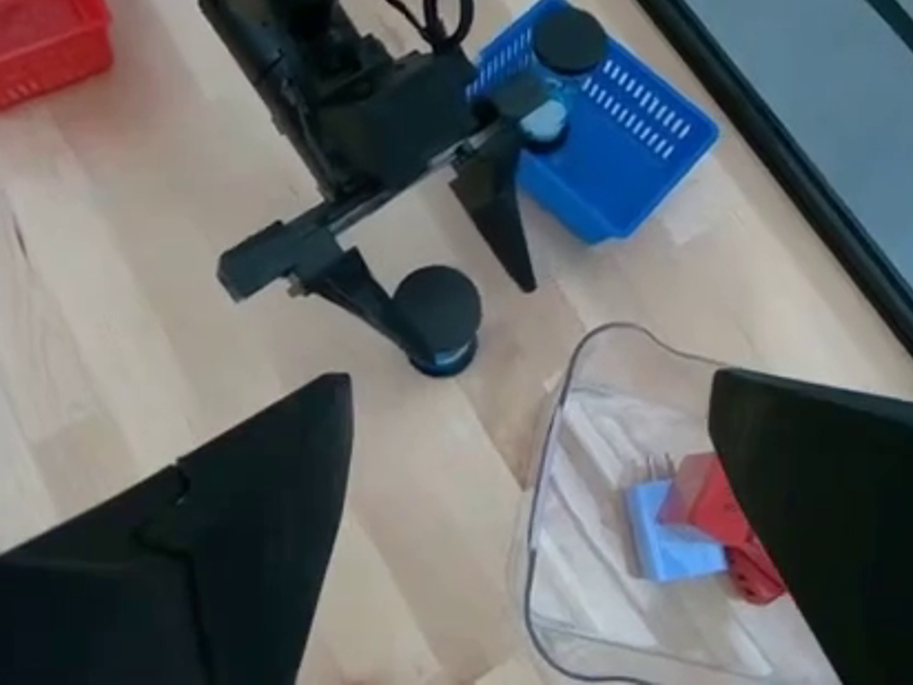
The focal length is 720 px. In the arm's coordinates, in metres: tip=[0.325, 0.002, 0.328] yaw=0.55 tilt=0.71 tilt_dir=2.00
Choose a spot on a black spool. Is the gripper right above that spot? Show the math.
Black spool: at (568, 41)
Spot straight below the gripper: (433, 509)
Gap right in the picture ≈ 0.071 m
Gap up in the picture ≈ 0.263 m
Picture right, in the arm's axes = (cos(yaw), sin(yaw)) = (cos(0.55), sin(0.55)) = (0.853, 0.523)
Picture up, in the arm's axes = (-sin(yaw), cos(yaw)) = (-0.523, 0.853)
Move = gap right × picture right + gap up × picture up = 0.071 × (0.853, 0.523) + 0.263 × (-0.523, 0.853) = (-0.077, 0.261) m
Target = tip + move = (0.325, 0.002) + (-0.077, 0.261) = (0.248, 0.263) m
Length of the move = √((-0.077)² + 0.261²) = 0.272 m
Lined up (within 0.02 m)? 0.272 ≥ 0.02, so no
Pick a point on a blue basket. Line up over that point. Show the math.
Blue basket: at (621, 109)
Spot straight below the gripper: (433, 509)
Gap right in the picture ≈ 0.131 m
Gap up in the picture ≈ 0.277 m
Picture right, in the arm's axes = (cos(yaw), sin(yaw)) = (cos(0.55), sin(0.55)) = (0.853, 0.523)
Picture up, in the arm's axes = (-sin(yaw), cos(yaw)) = (-0.523, 0.853)
Move = gap right × picture right + gap up × picture up = 0.131 × (0.853, 0.523) + 0.277 × (-0.523, 0.853) = (-0.033, 0.305) m
Target = tip + move = (0.325, 0.002) + (-0.033, 0.305) = (0.292, 0.307) m
Length of the move = √((-0.033)² + 0.305²) = 0.307 m
Lined up to begin with (within 0.02 m)? 0.307 ≥ 0.02, so no
